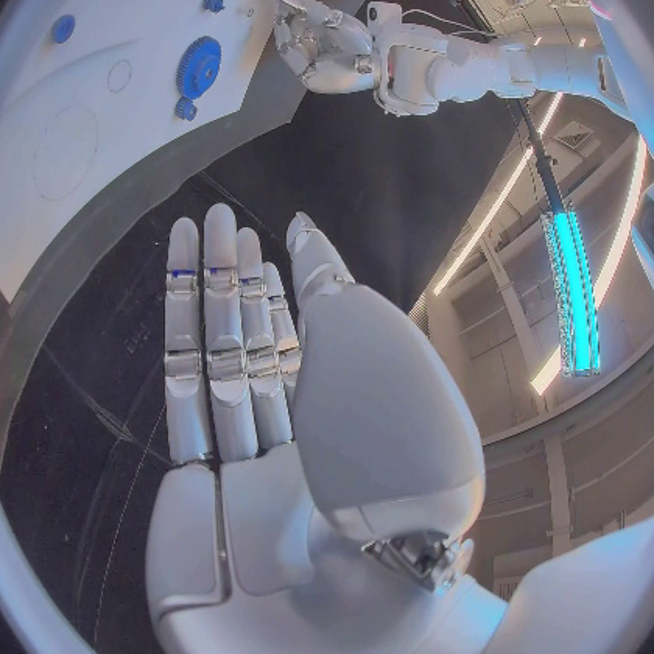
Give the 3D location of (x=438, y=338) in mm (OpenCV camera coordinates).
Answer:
(1187, 110, 2061)

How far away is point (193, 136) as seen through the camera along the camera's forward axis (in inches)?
8.50

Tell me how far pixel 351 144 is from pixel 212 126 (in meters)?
0.801

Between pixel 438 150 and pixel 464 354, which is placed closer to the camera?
pixel 438 150

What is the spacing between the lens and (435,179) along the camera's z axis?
970 millimetres

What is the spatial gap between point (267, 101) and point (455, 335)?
279.6 centimetres

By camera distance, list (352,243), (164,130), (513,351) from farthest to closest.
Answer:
(513,351) > (352,243) > (164,130)

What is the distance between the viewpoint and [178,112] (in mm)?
149

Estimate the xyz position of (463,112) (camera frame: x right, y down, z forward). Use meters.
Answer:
(0.742, -0.920, 0.755)

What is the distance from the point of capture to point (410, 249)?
1211mm

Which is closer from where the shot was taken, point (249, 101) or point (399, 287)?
point (249, 101)

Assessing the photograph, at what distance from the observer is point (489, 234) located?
2.419 meters

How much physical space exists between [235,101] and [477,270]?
308.6 cm

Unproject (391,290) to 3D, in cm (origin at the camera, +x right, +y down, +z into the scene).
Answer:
(43.7, -19.6, 136.9)

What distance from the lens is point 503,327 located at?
2.185 m

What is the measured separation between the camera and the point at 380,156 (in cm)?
88.5

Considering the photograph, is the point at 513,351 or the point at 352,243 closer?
the point at 352,243

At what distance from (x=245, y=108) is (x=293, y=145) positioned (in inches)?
24.76

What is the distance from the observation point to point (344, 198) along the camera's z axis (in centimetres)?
99.4

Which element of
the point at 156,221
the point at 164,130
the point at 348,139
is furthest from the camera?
the point at 348,139

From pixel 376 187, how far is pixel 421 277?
619 mm

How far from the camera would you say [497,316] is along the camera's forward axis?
88.08 inches

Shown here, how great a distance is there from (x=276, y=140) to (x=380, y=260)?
79.7 centimetres
